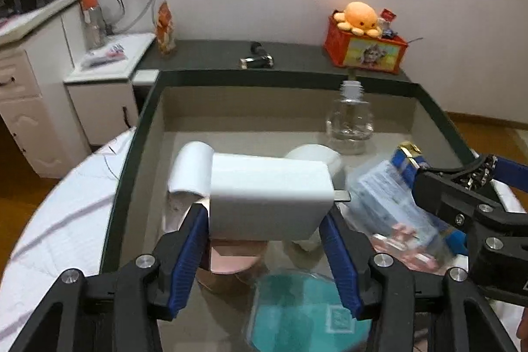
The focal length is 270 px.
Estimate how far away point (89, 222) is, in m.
0.171
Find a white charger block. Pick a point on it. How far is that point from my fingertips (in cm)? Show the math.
Where the fingertips would meet: at (260, 210), depth: about 13.1 cm
White charger block: at (261, 198), depth: about 10.2 cm
Ahead = object depth - fingertip depth = 10.2 - 13.1 = -2.9 cm
Right of the fingertips: about 0.0 cm
Down from the fingertips: about -1.2 cm
Distance = sqrt(ahead^2 + right^2 + down^2) = sqrt((-2.9)^2 + 0.0^2 + (-1.2)^2) = 3.1 cm
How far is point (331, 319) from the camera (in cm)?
11.2
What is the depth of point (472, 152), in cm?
18.5
